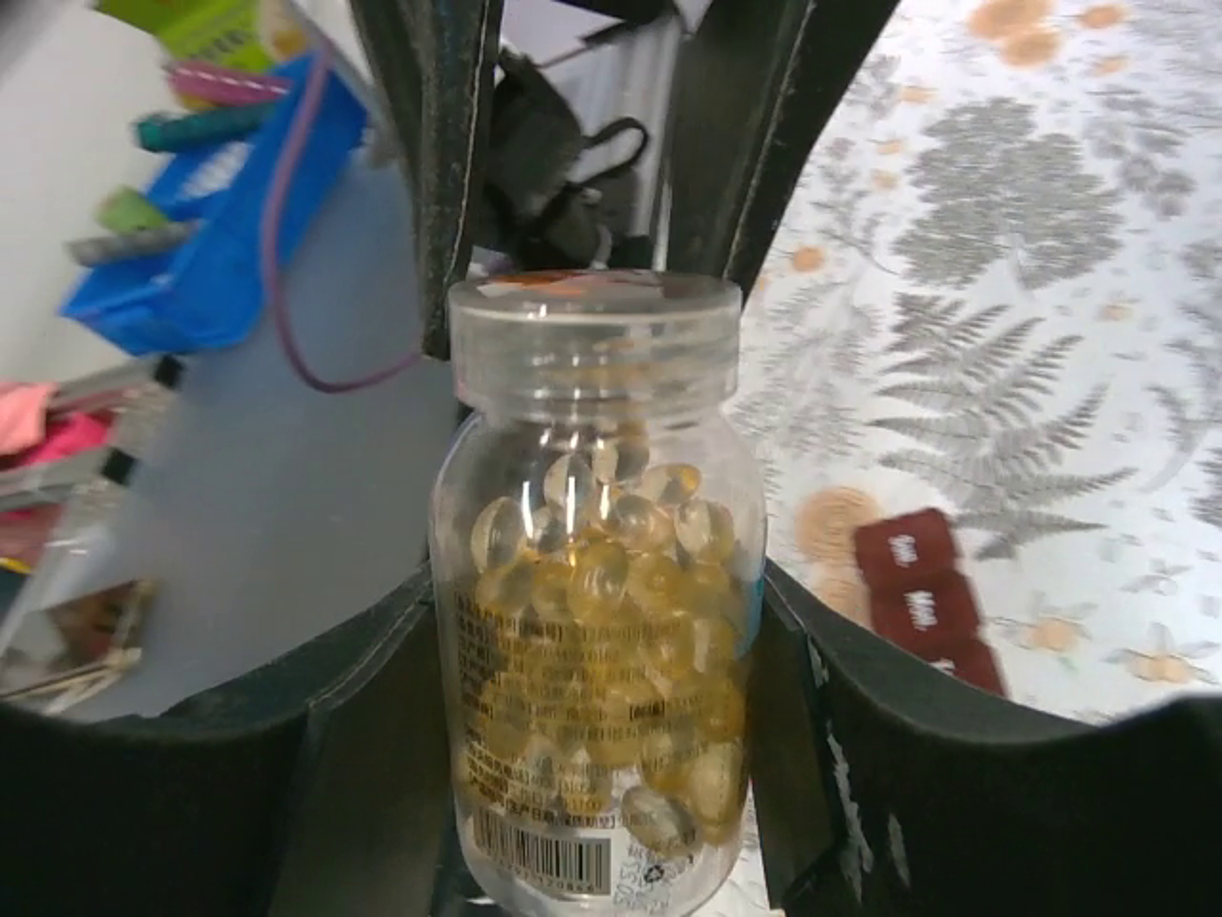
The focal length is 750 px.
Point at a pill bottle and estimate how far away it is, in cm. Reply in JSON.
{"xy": [596, 533], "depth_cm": 9.5}
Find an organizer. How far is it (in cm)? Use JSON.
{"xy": [193, 297], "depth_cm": 66.7}
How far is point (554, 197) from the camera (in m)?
0.450
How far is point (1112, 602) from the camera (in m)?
0.281
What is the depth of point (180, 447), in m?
0.665
